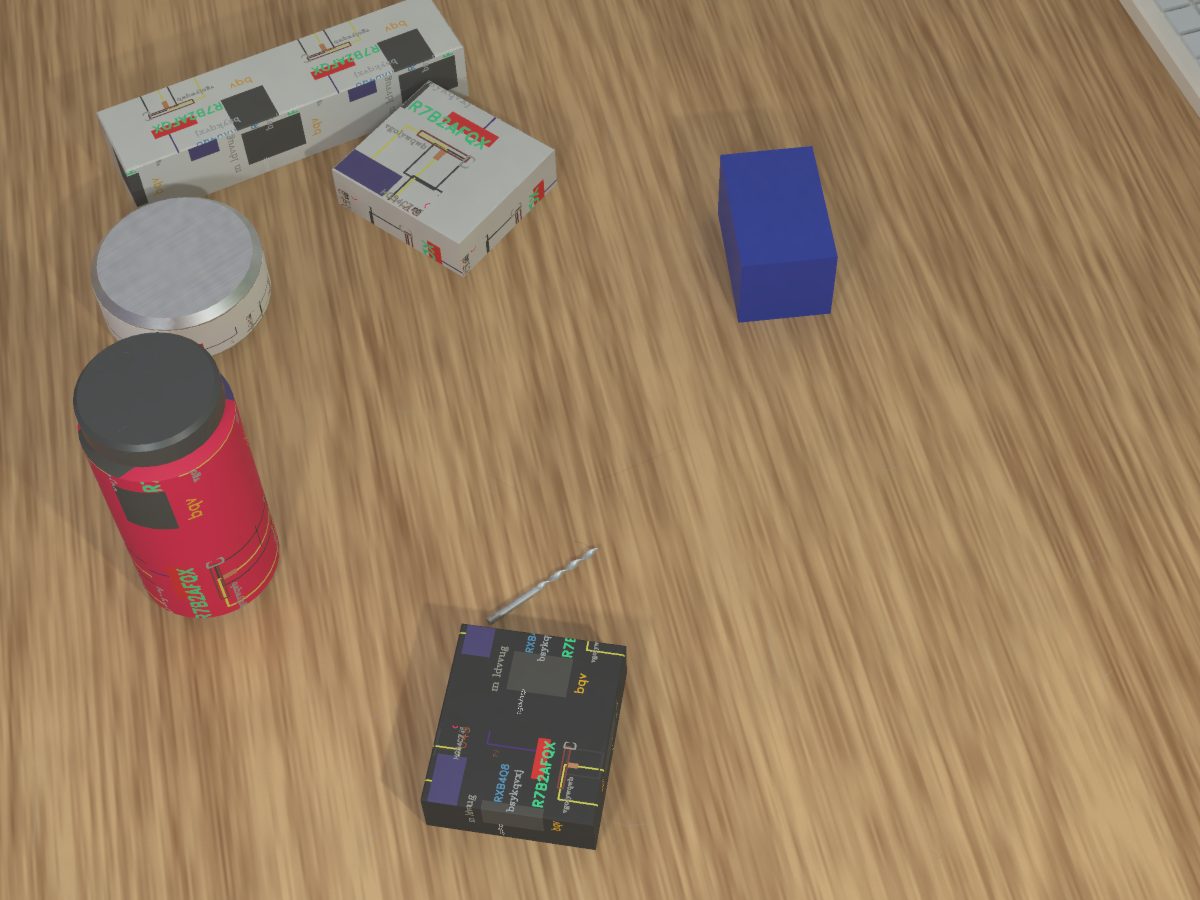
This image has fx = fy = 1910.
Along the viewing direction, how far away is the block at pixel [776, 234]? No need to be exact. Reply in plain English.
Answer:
The estimated depth of the block at pixel [776, 234] from the camera is 93 cm.
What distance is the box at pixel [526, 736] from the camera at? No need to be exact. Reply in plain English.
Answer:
The camera sees the box at pixel [526, 736] at a depth of 80 cm.
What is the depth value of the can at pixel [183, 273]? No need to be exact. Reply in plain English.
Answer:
The can at pixel [183, 273] sits 94 cm from the camera.
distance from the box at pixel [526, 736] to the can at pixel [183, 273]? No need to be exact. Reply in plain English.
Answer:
The estimated distance from the can at pixel [183, 273] to the box at pixel [526, 736] is 30 cm.
